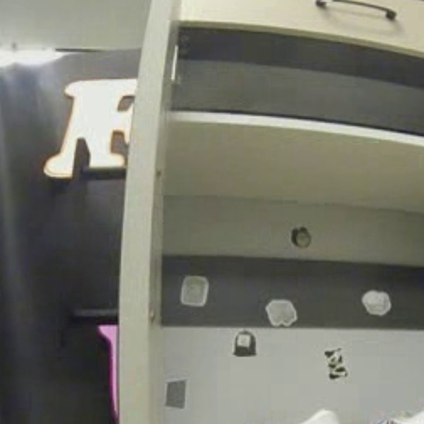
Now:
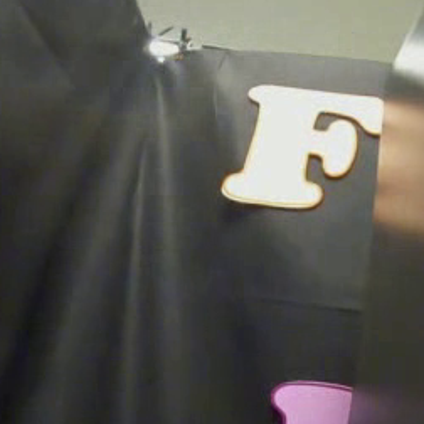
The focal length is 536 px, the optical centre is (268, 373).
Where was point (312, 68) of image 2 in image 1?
[116, 61]
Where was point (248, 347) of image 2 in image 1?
[80, 299]
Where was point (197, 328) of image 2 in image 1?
[35, 284]
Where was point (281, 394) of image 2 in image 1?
[107, 328]
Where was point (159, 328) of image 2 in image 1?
[5, 288]
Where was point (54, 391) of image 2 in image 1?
out of view
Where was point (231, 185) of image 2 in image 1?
[51, 165]
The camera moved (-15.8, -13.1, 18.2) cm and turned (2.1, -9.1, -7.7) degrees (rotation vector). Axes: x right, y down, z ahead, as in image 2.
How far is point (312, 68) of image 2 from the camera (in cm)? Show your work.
Same point in image 1: (116, 61)
Lens distortion: too large to triangulate
Depth ~ 94.4 cm
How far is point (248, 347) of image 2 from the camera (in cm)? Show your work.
Same point in image 1: (80, 299)
Lens distortion: too large to triangulate
Depth ~ 88.1 cm
